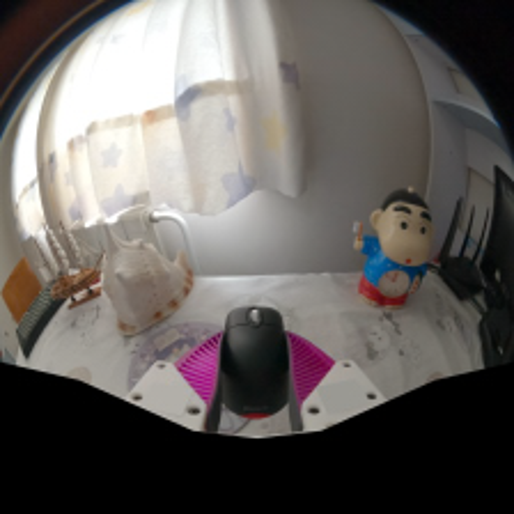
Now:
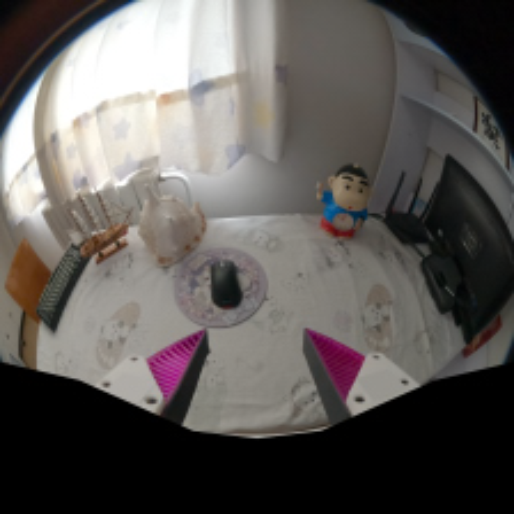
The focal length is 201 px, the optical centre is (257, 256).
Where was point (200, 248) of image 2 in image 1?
[175, 319]
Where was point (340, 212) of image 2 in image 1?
[391, 268]
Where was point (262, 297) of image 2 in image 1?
hidden
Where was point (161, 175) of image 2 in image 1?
[154, 215]
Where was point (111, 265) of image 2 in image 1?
[79, 314]
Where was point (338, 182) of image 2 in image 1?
[388, 218]
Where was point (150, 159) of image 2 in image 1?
[143, 194]
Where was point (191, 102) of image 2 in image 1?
[178, 118]
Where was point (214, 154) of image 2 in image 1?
[207, 186]
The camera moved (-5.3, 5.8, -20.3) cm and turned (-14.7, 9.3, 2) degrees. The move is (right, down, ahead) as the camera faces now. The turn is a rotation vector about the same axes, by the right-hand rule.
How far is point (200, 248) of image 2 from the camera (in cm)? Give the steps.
In image 1: (175, 319)
Lens distortion: too large to triangulate
Depth by eye ≈ 54.1 cm
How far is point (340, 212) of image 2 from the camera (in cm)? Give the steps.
In image 1: (391, 268)
Lens distortion: too large to triangulate
Depth by eye ≈ 52.1 cm
